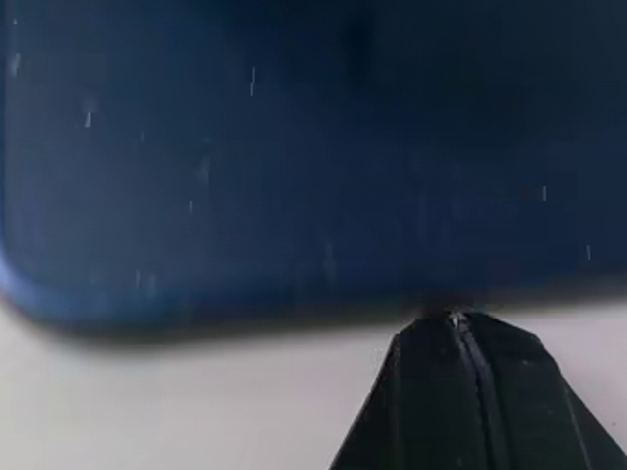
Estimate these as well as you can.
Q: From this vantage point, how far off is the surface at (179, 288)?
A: roughly 94mm
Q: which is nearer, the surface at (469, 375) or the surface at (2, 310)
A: the surface at (469, 375)
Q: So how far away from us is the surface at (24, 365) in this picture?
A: roughly 95mm
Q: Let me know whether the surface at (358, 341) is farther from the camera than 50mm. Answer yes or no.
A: yes
